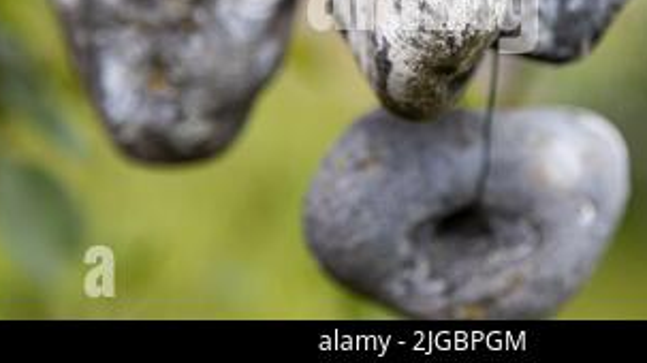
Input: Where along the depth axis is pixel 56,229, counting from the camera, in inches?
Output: 20.3 in
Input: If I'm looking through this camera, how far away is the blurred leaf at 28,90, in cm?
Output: 53.5 cm
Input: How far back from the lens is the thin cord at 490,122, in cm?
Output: 40.8 cm
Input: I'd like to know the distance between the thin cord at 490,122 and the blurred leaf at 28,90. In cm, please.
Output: 16.6 cm
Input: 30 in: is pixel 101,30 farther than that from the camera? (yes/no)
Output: No
